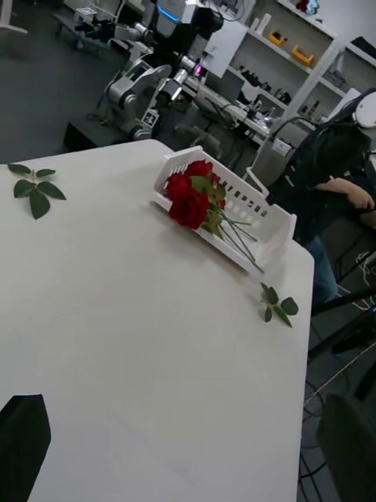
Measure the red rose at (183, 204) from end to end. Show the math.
Actual span ≈ 8.4 cm
Edge pixels: (172, 199), (205, 215)
Apparent span = √((205 - 172)² + (215 - 199)²) = 37 px
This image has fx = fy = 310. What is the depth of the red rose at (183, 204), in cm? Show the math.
Distance = focal length · actual span / apparent span = 310 · 8.4 / 37 = 70.4 cm
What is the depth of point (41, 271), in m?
0.469
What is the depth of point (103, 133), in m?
2.378
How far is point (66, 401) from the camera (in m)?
0.356
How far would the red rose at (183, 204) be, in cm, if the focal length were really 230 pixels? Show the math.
Distance = focal length · actual span / apparent span = 230 · 8.4 / 37 = 52.2 cm
